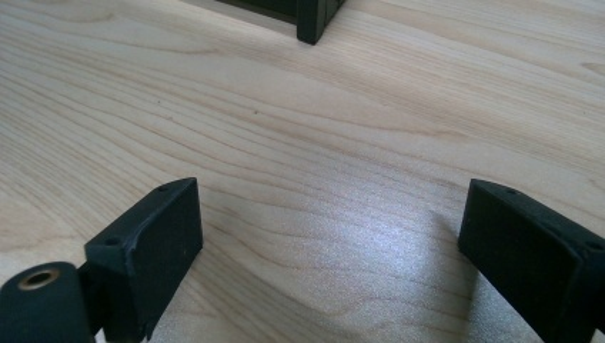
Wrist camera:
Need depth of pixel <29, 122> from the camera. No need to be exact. I'd say 3 inches.
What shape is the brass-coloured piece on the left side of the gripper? Round, like a ring
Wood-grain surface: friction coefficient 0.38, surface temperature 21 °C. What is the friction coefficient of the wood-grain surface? 0.38
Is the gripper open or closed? The gripper is open, with a wide gap between its two fingers.
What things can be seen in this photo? A pale wood-grain surface, two black gripper fingers, and part of a dark object at the top edge.
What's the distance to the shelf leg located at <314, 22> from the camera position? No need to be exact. About 4 inches from the camera.
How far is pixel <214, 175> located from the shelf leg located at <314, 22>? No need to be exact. About 2 inches.
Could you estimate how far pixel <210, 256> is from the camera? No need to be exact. Around 3 inches.
